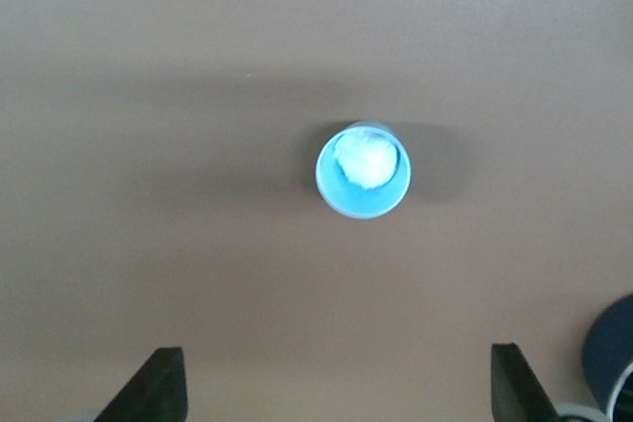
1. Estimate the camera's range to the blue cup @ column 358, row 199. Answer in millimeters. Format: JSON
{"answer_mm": 471}
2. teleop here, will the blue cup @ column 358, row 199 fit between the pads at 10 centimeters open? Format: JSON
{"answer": true}
